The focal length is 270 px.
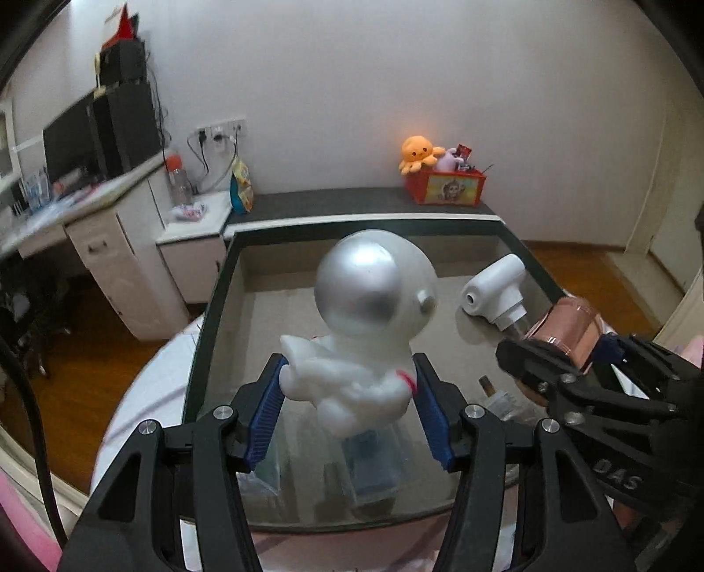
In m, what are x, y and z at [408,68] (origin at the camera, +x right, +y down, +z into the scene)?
(0.262, -0.930, 0.834)

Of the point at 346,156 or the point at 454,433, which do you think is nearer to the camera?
the point at 454,433

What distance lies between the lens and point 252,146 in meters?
1.011

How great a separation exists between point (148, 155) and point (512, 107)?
1687 millimetres

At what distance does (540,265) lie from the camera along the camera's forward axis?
0.193m

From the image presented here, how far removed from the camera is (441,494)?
0.399ft

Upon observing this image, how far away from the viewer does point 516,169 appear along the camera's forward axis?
1172mm

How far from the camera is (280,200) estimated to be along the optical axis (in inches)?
43.48

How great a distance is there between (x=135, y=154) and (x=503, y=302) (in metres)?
1.188

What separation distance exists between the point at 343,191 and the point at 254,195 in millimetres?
416

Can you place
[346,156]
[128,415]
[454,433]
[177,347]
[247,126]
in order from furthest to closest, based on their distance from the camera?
[346,156]
[247,126]
[177,347]
[128,415]
[454,433]

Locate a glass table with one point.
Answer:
(211, 317)

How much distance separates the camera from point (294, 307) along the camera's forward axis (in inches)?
9.36

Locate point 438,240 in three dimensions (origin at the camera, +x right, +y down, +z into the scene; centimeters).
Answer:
(9.3, -5.0, 25.7)

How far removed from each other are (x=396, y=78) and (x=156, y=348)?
1.578 meters

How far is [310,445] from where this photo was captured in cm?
14.8

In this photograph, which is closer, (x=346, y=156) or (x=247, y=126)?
(x=247, y=126)

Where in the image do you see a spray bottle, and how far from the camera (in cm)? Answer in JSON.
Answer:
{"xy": [568, 326], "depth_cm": 9.5}

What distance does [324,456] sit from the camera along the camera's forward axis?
0.469 feet
